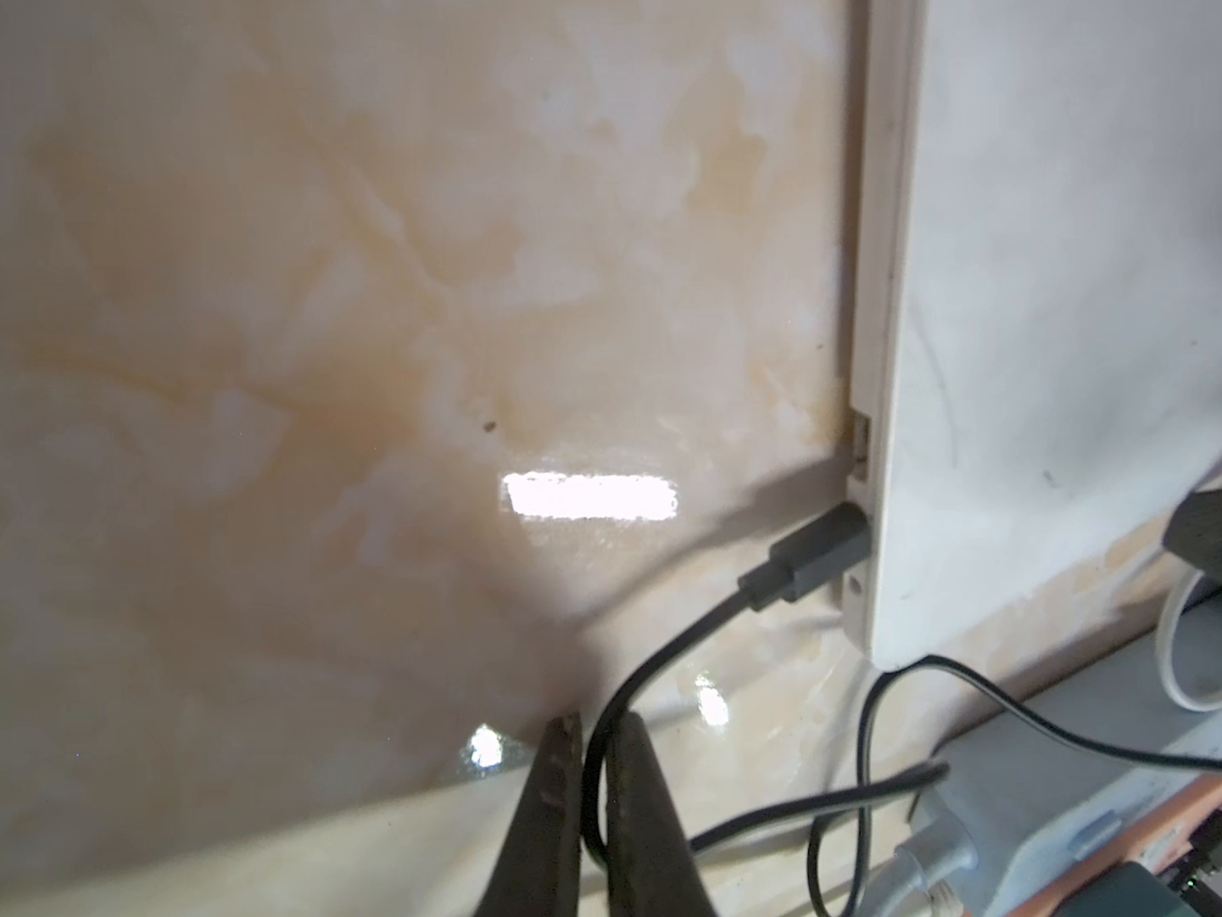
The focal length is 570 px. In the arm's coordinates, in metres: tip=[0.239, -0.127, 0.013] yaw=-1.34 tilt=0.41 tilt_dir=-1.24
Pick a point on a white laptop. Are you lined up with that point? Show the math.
White laptop: at (1133, 292)
Where the gripper would land: (578, 742)
Gap right in the picture ≈ 0.086 m
Gap up in the picture ≈ 0.067 m
Picture right, in the arm's axes = (cos(yaw), sin(yaw)) = (cos(-1.34), sin(-1.34)) = (0.229, -0.973)
Picture up, in the arm's axes = (-sin(yaw), cos(yaw)) = (0.973, 0.229)
Move = gap right × picture right + gap up × picture up = 0.086 × (0.229, -0.973) + 0.067 × (0.973, 0.229) = (0.085, -0.068) m
Goal = tip + move = (0.239, -0.127) + (0.085, -0.068) = (0.324, -0.195) m
Length of the move = √(0.085² + (-0.068)²) = 0.109 m
Lined up (within 0.02 m)? 0.109 ≥ 0.02, so no
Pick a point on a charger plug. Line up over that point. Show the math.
Charger plug: at (811, 558)
Where the gripper would land: (578, 742)
Gap right in the picture ≈ 0.034 m
Gap up in the picture ≈ 0.034 m
Picture right, in the arm's axes = (cos(yaw), sin(yaw)) = (cos(-1.34), sin(-1.34)) = (0.229, -0.973)
Picture up, in the arm's axes = (-sin(yaw), cos(yaw)) = (0.973, 0.229)
Move = gap right × picture right + gap up × picture up = 0.034 × (0.229, -0.973) + 0.034 × (0.973, 0.229) = (0.041, -0.025) m
Goal = tip + move = (0.239, -0.127) + (0.041, -0.025) = (0.280, -0.152) m
Length of the move = √(0.041² + (-0.025)²) = 0.048 m
Lined up to begin with (within 0.02 m)? 0.048 ≥ 0.02, so no
